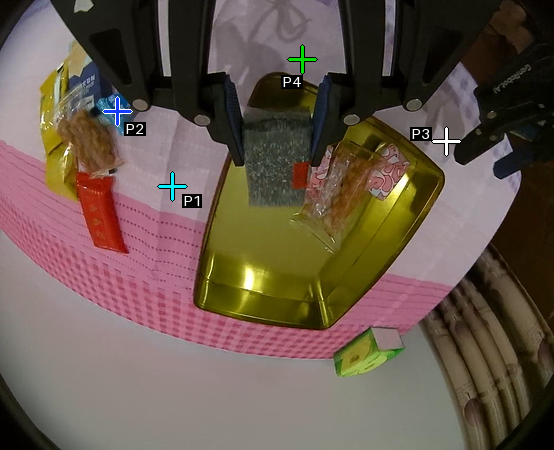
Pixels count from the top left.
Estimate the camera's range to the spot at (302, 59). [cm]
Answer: Maybe 13.9 cm.
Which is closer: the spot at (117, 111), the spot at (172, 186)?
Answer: Pretty sure it's the spot at (117, 111).
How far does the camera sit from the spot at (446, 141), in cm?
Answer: Somewhere near 17.7 cm.
